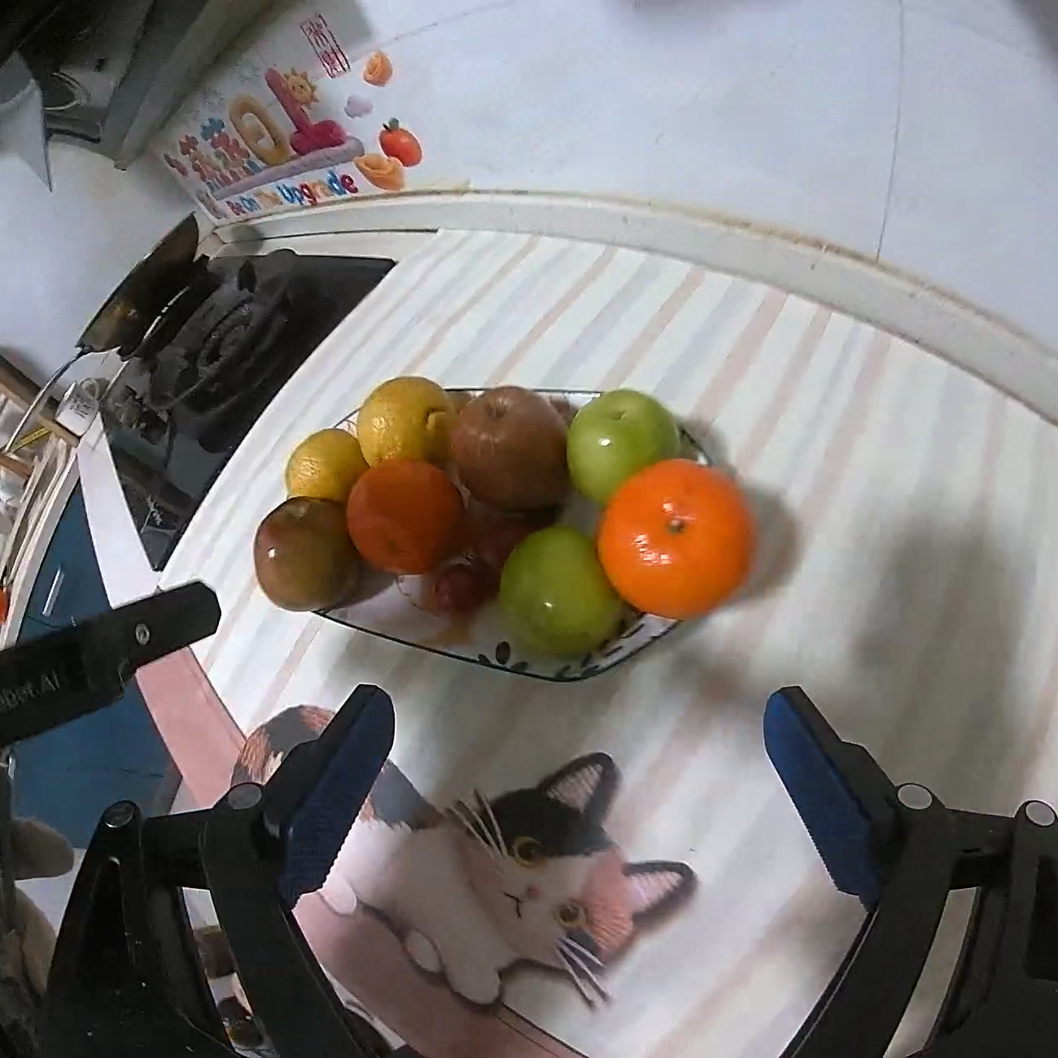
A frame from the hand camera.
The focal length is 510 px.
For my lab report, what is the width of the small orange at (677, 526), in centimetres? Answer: approx. 6.0 centimetres
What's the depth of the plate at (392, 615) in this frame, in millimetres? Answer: approx. 267 millimetres
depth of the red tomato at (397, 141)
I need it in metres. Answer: approx. 0.357 metres
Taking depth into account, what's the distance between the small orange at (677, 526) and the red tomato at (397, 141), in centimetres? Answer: approx. 49.6 centimetres
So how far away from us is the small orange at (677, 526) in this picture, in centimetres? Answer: approx. 18.0 centimetres
